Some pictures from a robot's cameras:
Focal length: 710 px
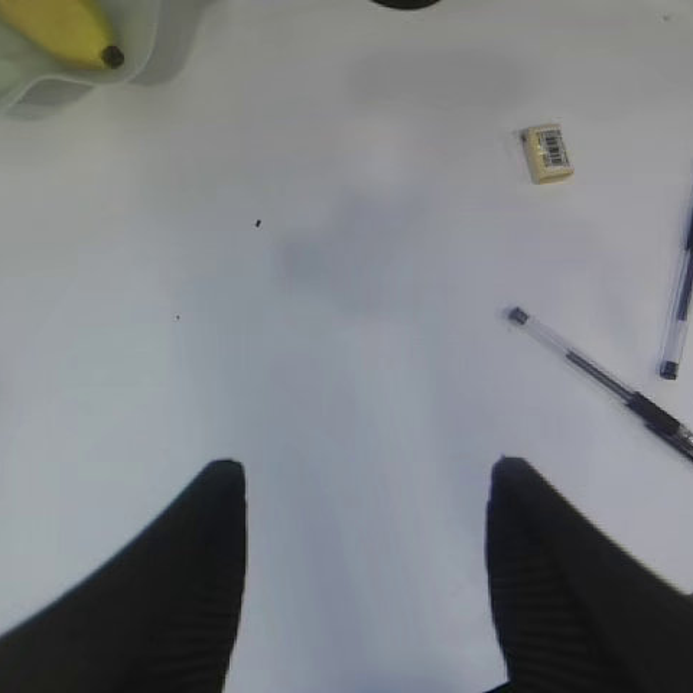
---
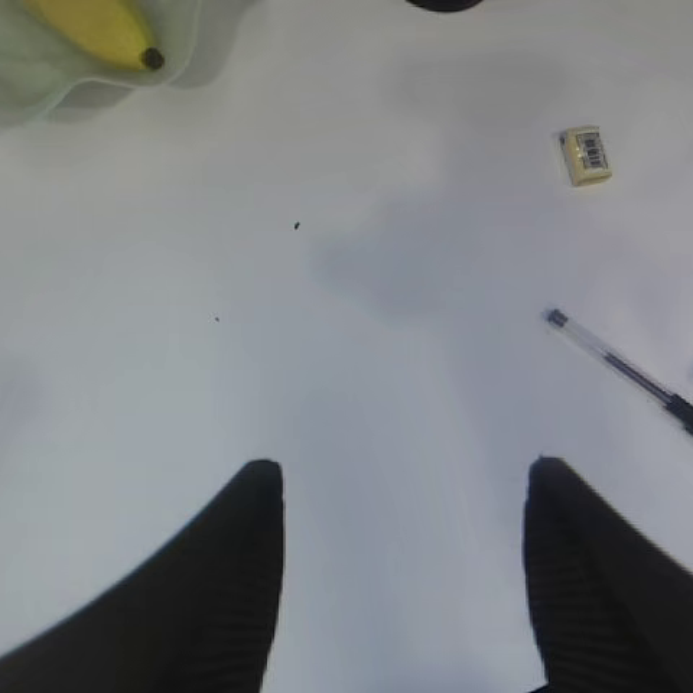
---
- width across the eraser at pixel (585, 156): 0.9 inches
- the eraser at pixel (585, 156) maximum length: 1.4 inches
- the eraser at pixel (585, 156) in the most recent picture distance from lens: 16.4 inches
